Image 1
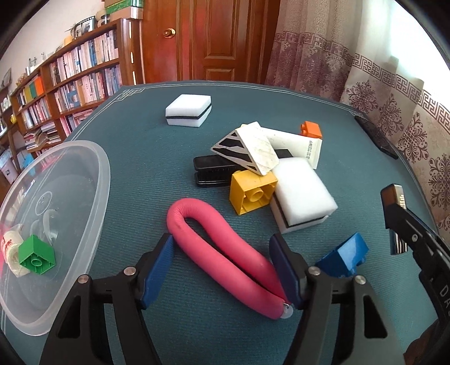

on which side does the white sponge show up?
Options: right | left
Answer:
right
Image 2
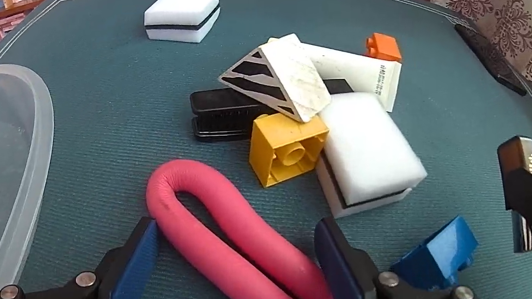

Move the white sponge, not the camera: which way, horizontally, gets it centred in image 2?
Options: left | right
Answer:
left
